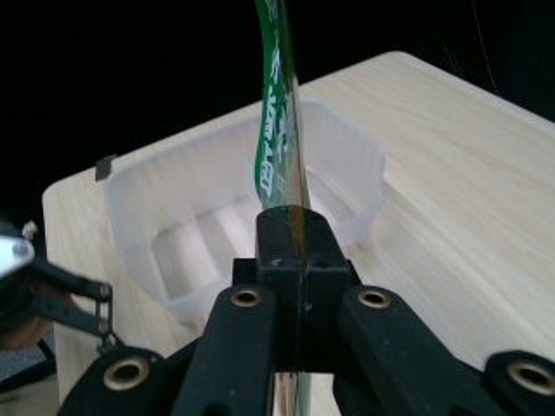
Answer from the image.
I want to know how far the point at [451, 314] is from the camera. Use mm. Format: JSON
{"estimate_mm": 321}
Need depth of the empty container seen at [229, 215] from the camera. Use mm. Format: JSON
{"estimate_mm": 426}
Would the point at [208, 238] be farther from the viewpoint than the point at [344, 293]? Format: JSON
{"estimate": true}
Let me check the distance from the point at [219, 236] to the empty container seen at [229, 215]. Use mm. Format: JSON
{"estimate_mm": 31}
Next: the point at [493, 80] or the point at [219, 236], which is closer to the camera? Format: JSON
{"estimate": "point at [219, 236]"}
